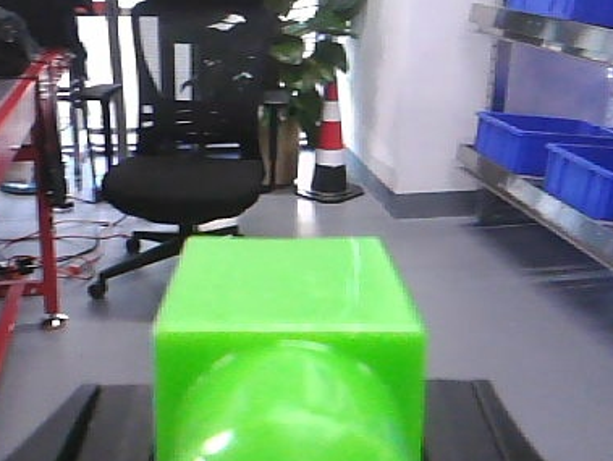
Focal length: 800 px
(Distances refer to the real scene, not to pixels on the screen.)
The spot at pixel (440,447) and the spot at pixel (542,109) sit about 3.2 m from each other.
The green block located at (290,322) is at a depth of 0.1 m.
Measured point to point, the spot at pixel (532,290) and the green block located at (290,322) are 2.7 m apart.
